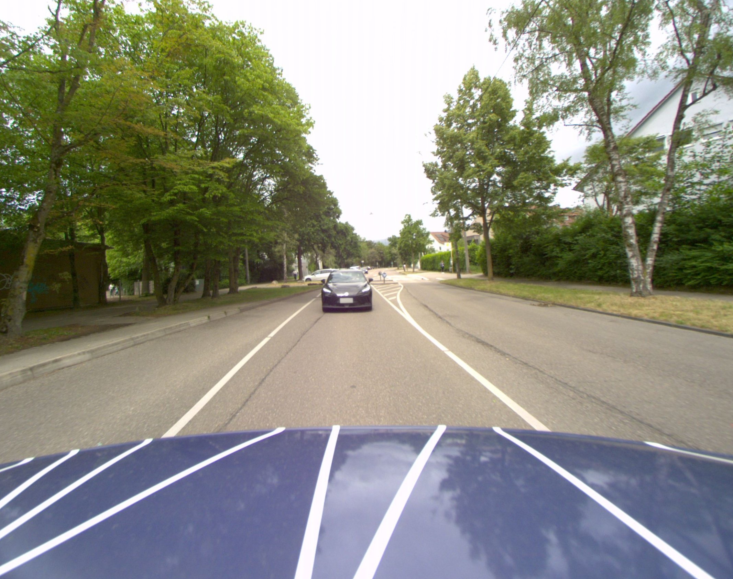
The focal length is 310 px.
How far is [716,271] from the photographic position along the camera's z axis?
11382 mm

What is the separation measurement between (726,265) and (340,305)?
1237 centimetres

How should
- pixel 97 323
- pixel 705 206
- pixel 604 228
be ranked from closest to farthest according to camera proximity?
pixel 97 323
pixel 705 206
pixel 604 228

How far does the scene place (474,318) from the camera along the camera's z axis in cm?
972

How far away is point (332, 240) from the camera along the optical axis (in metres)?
37.9

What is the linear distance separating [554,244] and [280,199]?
57.8ft

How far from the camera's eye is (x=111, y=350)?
19.3 ft

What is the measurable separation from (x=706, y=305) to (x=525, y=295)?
5452 millimetres

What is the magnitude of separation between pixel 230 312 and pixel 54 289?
511 inches

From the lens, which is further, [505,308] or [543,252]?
[543,252]

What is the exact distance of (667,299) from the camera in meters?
10.1

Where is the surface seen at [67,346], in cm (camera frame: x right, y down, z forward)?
(-728, 138, 701)

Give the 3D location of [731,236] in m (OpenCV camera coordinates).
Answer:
(11.51, -1.75, 11.09)

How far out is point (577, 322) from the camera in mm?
8989

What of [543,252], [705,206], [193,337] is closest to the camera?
[193,337]

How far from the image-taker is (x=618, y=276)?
49.5ft

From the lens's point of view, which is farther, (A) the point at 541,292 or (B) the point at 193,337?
(A) the point at 541,292

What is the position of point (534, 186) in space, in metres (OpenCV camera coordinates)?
(9.65, -6.07, 19.04)

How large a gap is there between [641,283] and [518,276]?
559 inches

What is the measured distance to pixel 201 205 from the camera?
13923mm

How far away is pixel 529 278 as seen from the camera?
22.6 meters

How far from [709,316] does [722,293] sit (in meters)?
5.09
